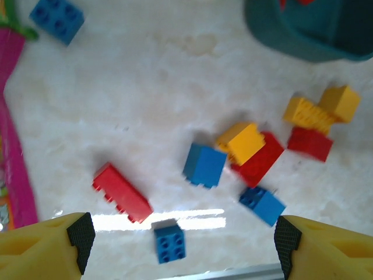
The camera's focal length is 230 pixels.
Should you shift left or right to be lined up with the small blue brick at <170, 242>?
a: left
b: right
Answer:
a
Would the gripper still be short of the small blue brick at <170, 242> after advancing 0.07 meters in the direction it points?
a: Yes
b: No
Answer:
a
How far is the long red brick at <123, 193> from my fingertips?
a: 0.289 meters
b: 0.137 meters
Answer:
b
